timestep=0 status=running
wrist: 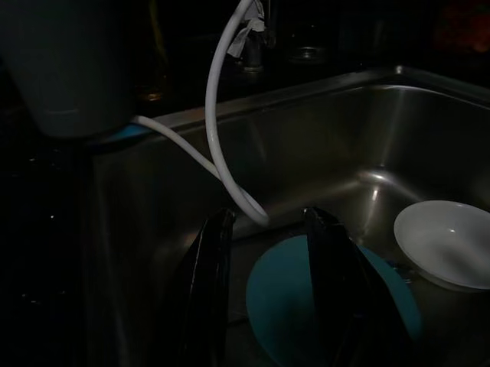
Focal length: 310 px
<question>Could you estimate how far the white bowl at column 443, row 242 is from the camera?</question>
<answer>approx. 18.0 inches</answer>
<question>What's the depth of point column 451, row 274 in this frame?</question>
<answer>approx. 16.2 inches</answer>
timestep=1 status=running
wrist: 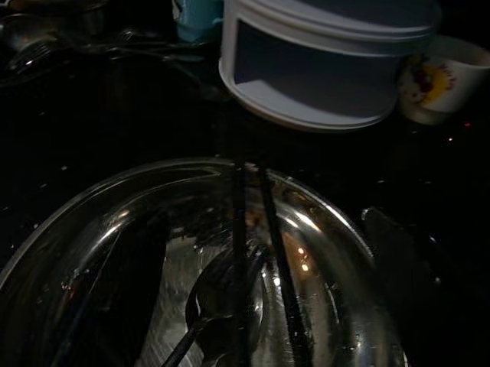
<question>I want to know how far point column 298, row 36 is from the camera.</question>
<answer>approx. 11.5 inches</answer>
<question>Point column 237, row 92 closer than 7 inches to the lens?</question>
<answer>nope</answer>
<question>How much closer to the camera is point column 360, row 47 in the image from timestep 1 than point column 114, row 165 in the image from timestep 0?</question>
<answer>2.7 inches</answer>
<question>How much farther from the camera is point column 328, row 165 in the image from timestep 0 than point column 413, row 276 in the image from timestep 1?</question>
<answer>18.1 inches</answer>
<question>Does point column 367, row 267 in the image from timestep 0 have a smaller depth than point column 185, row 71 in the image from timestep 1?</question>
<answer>yep</answer>
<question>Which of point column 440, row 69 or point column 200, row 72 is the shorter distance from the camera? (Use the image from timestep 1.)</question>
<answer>point column 440, row 69</answer>
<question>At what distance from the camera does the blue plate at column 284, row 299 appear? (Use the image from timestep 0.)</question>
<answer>approx. 15.9 inches</answer>
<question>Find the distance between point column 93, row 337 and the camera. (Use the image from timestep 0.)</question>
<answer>approx. 6.8 inches</answer>
